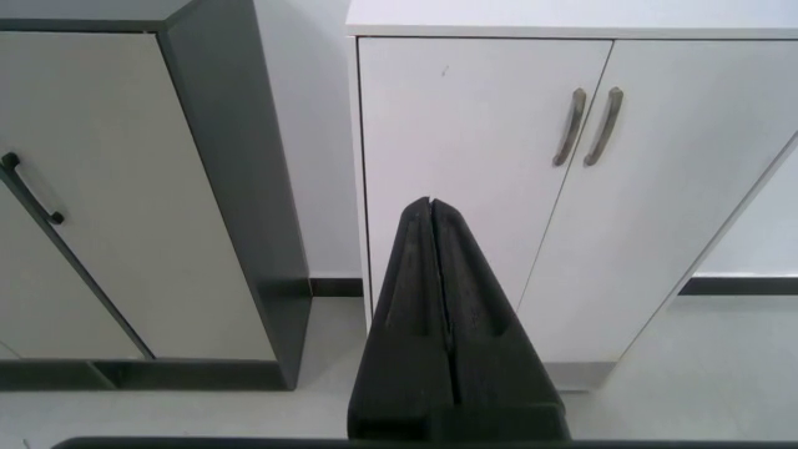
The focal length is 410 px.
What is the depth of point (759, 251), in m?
1.024
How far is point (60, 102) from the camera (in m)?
0.418
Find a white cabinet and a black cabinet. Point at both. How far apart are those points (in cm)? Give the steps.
White cabinet: at (500, 162), depth ≈ 47.0 cm
Black cabinet: at (151, 187), depth ≈ 49.1 cm
Offset in the image plane ≈ 41.1 cm
Depth offset = 49.1 - 47.0 = 2.1 cm
Total distance = √(offset in the image plane² + depth offset²) = √(41.1² + 2.1²) = 41.2 cm
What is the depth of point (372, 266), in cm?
59.1
